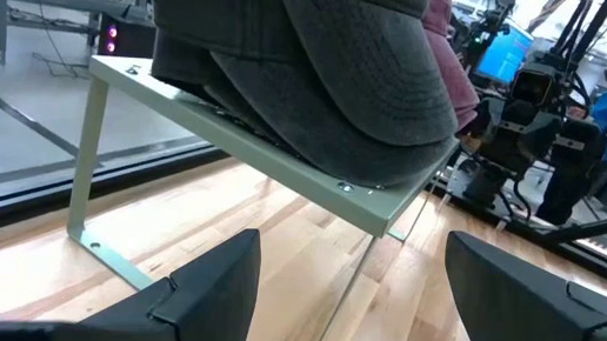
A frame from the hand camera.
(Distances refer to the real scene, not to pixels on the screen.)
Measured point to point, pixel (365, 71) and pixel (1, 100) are 272.6 centimetres apart.
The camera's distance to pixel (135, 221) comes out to 37.3 centimetres.
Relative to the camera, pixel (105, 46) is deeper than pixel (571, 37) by 260.4 centimetres.
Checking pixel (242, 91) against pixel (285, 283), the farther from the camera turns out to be pixel (285, 283).
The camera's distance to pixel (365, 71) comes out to 22.1 centimetres.
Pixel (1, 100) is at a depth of 226.5 centimetres.
